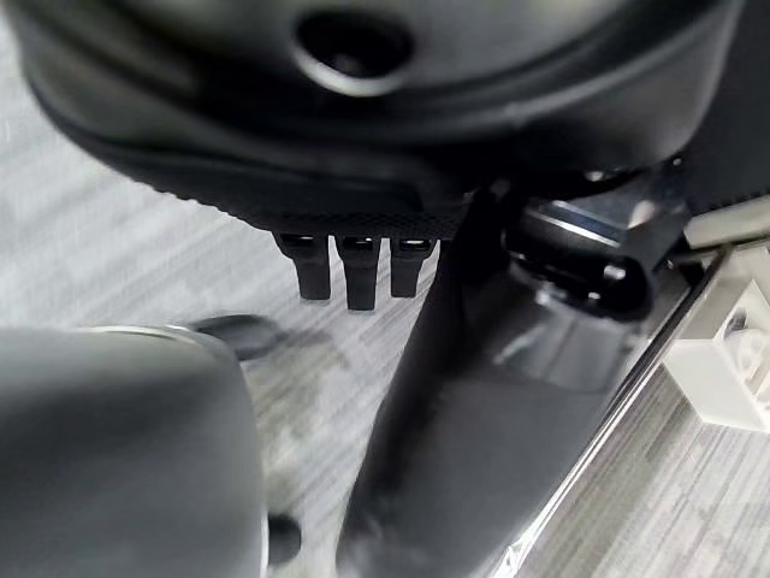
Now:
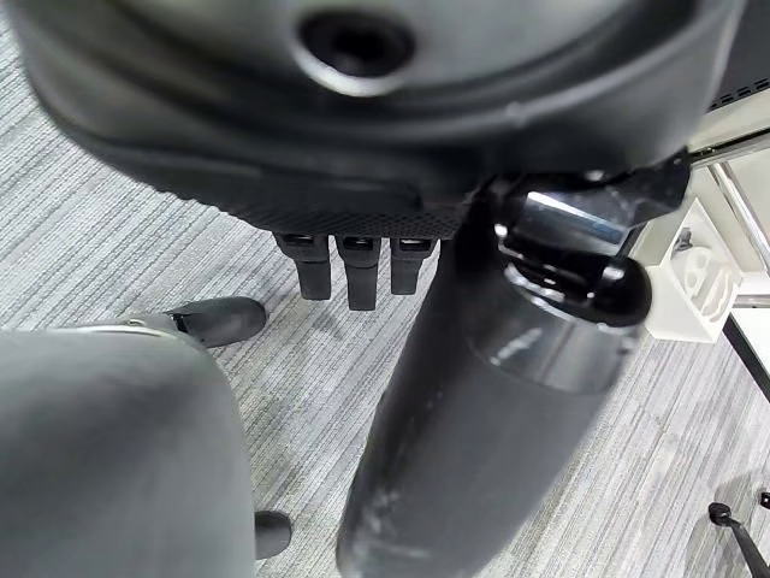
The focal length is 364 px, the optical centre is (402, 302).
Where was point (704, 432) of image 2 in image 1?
[754, 539]
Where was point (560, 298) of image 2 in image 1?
on the gripper
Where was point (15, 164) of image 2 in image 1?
hidden
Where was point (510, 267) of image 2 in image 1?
on the gripper
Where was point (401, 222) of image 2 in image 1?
on the gripper
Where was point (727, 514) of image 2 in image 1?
out of view
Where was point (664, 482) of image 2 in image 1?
out of view
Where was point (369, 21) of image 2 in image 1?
on the gripper
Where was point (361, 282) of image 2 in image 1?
on the gripper
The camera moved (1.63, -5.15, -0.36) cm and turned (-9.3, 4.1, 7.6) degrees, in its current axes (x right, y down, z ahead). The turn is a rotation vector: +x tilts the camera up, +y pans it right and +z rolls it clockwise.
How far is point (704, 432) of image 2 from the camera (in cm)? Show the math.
In image 1: (754, 539)
Lens distortion: too large to triangulate
Depth: about 109.2 cm
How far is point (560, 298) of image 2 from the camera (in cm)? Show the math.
In image 1: it moves with the camera, so can't triangulate
Depth: about 5.6 cm
